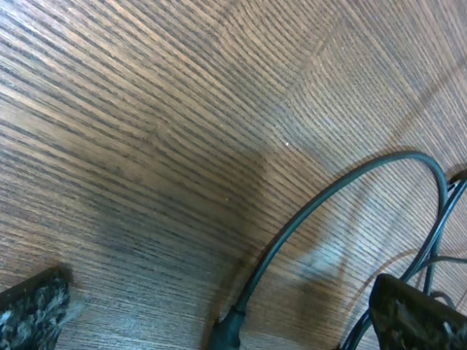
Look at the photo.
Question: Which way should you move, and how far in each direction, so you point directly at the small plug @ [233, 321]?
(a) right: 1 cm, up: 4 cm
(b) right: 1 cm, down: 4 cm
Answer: b

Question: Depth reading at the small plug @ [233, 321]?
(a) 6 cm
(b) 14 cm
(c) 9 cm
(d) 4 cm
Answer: b

